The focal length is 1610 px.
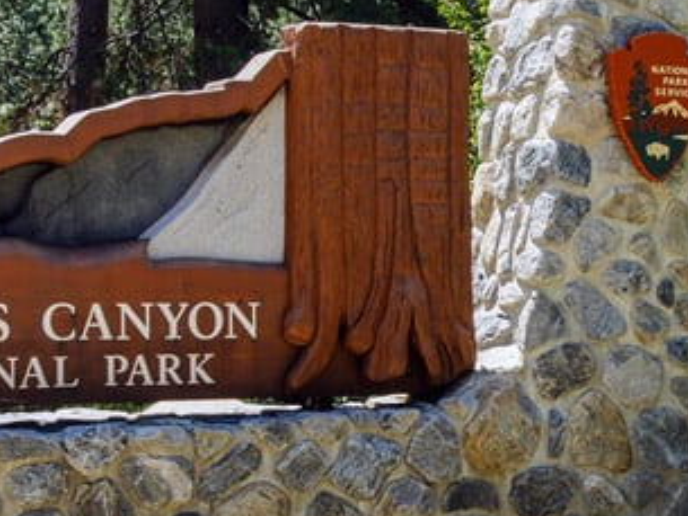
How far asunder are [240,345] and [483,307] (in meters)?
1.37

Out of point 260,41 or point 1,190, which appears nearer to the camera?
point 1,190

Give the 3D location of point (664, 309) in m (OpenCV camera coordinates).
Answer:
(1.38, 0.22, 6.83)

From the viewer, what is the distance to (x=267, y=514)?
6.06 m

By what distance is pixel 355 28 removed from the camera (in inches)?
254

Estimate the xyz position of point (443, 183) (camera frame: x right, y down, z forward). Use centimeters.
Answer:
(40, -30, 648)

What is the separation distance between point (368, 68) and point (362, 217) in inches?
23.0

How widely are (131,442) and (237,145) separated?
4.04ft

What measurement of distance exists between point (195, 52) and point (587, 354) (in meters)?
8.85

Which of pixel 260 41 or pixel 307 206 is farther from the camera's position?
pixel 260 41

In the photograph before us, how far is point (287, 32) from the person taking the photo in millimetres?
6336

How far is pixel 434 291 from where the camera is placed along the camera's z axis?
21.3 feet

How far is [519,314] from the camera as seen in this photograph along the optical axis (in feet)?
21.9

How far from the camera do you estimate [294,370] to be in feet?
20.8

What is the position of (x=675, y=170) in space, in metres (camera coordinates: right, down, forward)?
(1.42, -0.38, 6.82)

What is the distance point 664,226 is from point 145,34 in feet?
34.3

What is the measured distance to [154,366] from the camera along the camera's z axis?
20.3ft

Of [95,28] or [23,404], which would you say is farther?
[95,28]

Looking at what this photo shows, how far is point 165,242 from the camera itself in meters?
6.20

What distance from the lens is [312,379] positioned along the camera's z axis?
636cm

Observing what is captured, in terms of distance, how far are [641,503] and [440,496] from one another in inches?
38.1
